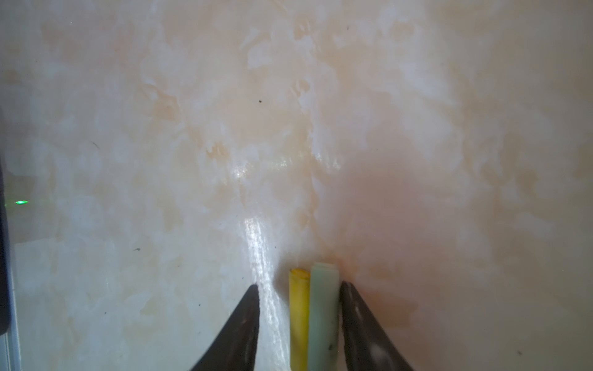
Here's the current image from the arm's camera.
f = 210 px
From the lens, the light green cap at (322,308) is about 9 cm away.
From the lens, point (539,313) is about 8 cm away.
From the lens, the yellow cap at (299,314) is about 9 cm away.
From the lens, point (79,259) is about 15 cm away.
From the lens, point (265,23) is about 11 cm away.
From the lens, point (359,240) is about 10 cm away.
